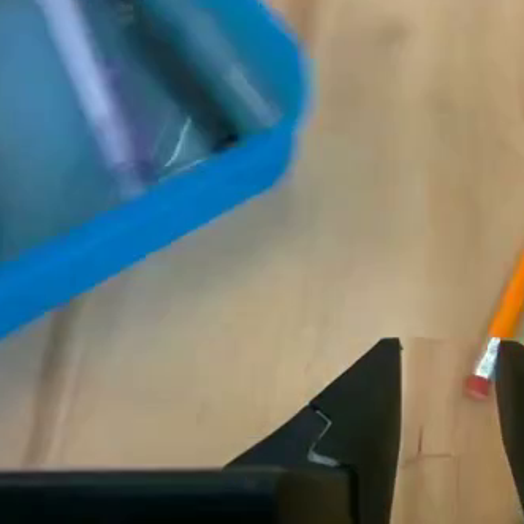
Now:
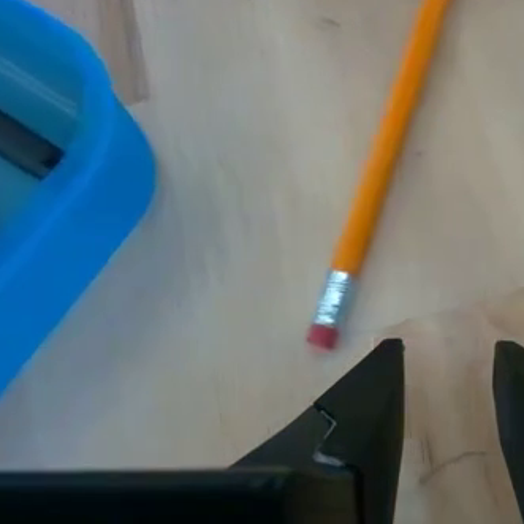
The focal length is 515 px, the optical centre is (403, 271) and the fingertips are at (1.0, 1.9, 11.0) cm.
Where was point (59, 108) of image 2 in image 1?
[249, 105]
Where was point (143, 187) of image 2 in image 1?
[273, 175]
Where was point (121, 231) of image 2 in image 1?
[242, 197]
